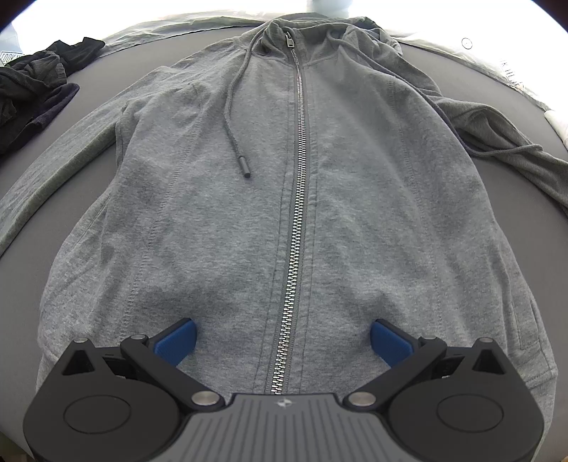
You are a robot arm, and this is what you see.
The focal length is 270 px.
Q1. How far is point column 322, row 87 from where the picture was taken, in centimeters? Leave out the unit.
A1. 23.9

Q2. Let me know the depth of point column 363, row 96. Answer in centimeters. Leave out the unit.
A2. 21.4

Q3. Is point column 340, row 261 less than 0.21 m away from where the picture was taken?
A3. yes

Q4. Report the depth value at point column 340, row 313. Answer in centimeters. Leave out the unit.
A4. 14.9

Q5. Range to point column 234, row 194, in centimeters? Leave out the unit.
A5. 18.7

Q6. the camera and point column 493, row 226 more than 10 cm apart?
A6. yes

